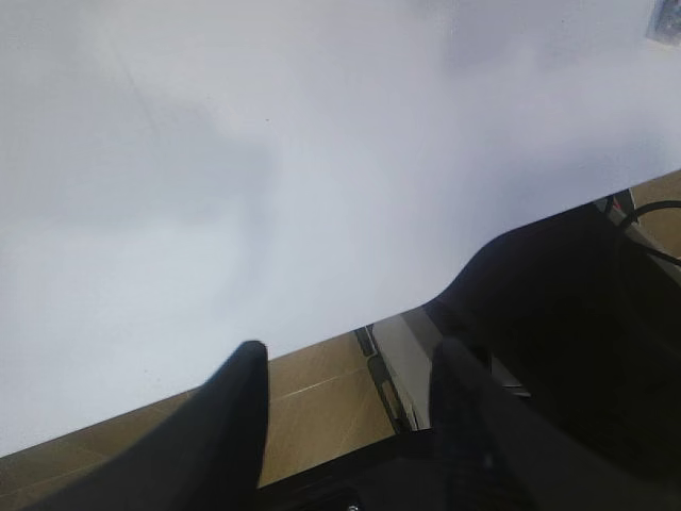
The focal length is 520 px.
1. I'm trying to figure out if the spot at pixel column 198, row 446 or the spot at pixel column 637, row 342 is closer to the camera. Which? Use a full sentence.
In the comparison between the spot at pixel column 198, row 446 and the spot at pixel column 637, row 342, the closer to the camera is the spot at pixel column 198, row 446.
2. distance the spot at pixel column 486, row 384 and the spot at pixel column 327, row 254
In centimeters, please. Use a full sentence.
Taking depth into account, the spot at pixel column 486, row 384 and the spot at pixel column 327, row 254 are 20.4cm apart.
3. For my depth test, please say which of the spot at pixel column 611, row 267 and the spot at pixel column 327, row 254 is the farther object. Use a full sentence.
Comparing how far the spot at pixel column 611, row 267 and the spot at pixel column 327, row 254 are from the camera, the farther is the spot at pixel column 611, row 267.
4. For the spot at pixel column 284, row 200 and the spot at pixel column 486, row 384, whose distance to the camera is larger? Use a full sentence.
Checking the spot at pixel column 284, row 200 against the spot at pixel column 486, row 384, the farther from the camera turns out to be the spot at pixel column 284, row 200.
5. What's the z-distance of the spot at pixel column 165, row 438 from the camera (centimeters)? Use a full sentence.
The distance from the camera to the spot at pixel column 165, row 438 comes out to 7.9cm.
